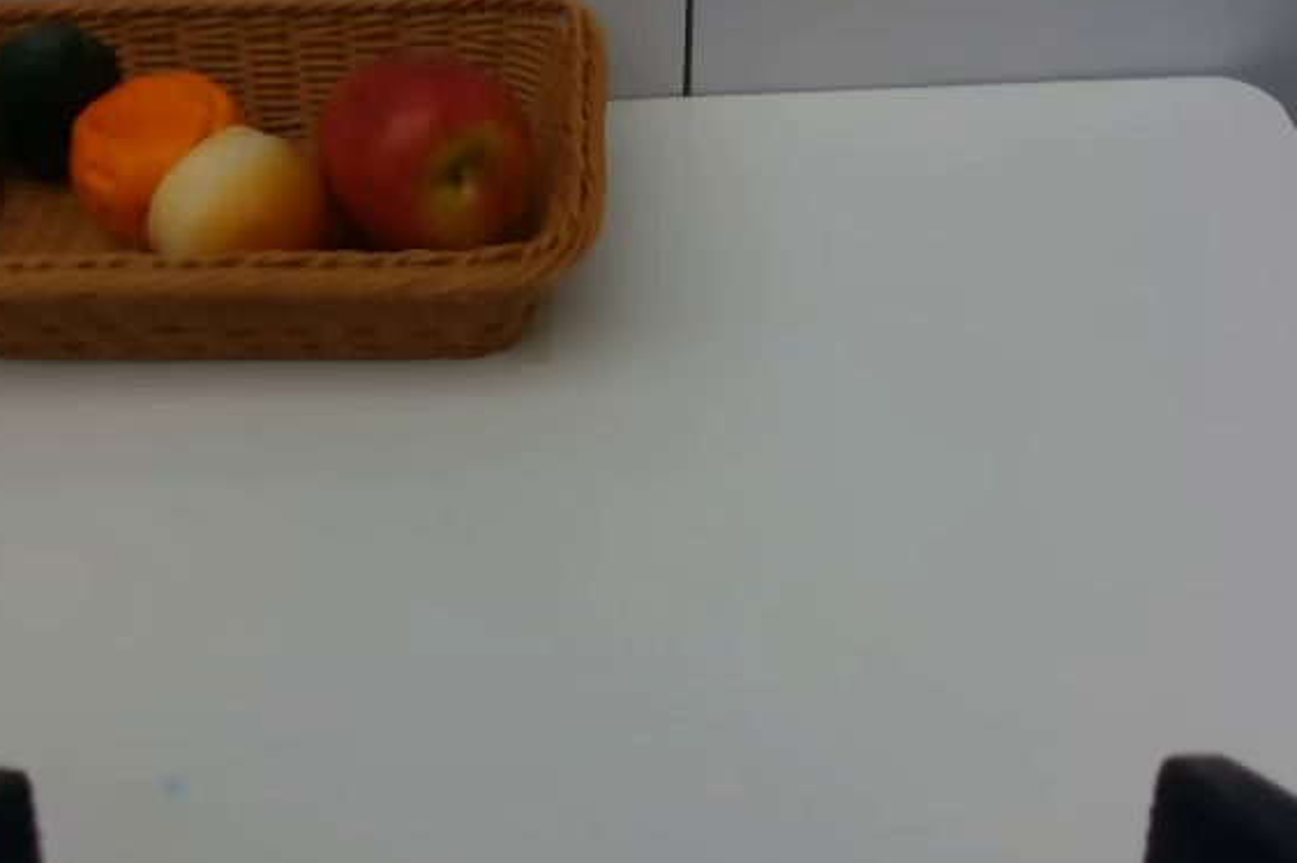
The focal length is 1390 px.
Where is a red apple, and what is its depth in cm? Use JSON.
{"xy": [428, 137], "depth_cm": 52.4}
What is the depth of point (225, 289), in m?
0.494
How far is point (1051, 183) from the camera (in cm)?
62.9
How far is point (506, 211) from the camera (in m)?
0.555
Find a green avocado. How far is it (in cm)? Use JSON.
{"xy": [28, 88], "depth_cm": 59.4}
